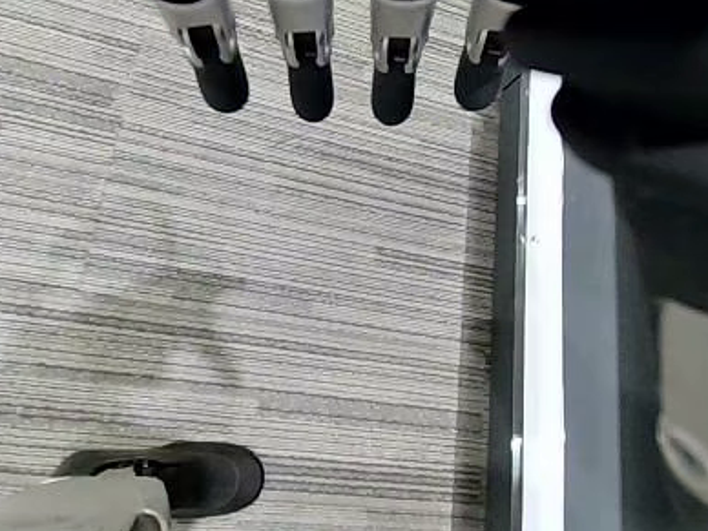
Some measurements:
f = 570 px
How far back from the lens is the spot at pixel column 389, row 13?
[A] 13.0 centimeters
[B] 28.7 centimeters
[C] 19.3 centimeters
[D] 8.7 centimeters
[A] 13.0 centimeters
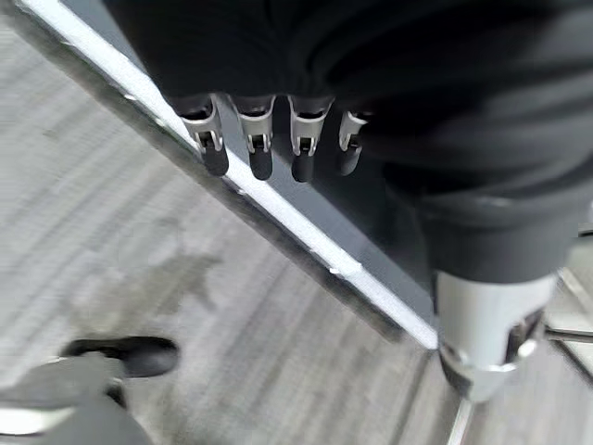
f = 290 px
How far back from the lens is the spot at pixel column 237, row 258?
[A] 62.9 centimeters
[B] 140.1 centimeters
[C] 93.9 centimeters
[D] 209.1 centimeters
[A] 62.9 centimeters
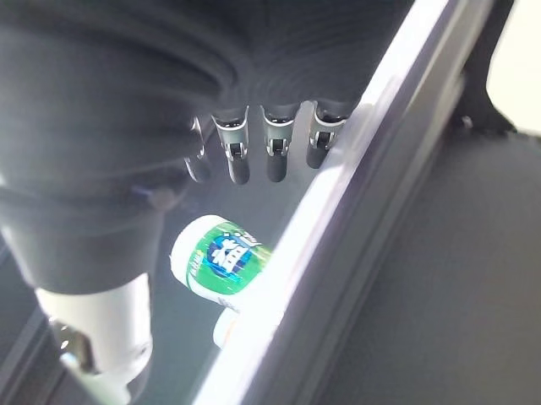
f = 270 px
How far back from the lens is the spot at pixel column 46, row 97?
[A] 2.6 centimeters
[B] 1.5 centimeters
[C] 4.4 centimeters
[C] 4.4 centimeters
